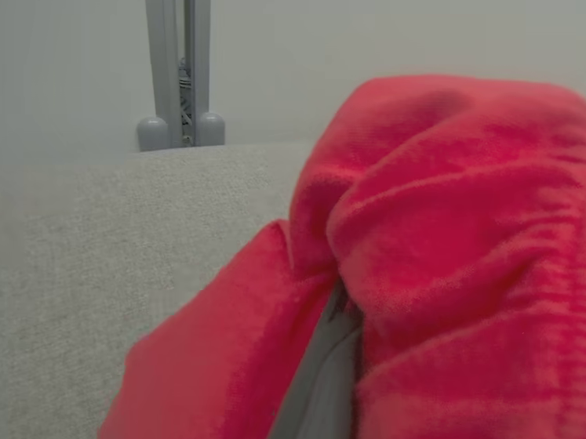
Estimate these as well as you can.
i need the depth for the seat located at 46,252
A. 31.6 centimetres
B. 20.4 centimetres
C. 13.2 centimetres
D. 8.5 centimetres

B

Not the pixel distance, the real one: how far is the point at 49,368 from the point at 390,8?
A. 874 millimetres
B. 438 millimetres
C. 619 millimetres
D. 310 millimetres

C

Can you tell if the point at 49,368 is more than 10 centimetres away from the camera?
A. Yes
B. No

A

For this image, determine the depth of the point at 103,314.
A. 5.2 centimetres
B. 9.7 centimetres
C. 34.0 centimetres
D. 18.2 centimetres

D

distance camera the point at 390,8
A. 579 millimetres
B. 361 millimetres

A

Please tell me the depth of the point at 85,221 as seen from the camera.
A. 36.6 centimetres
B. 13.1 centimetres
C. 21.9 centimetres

C

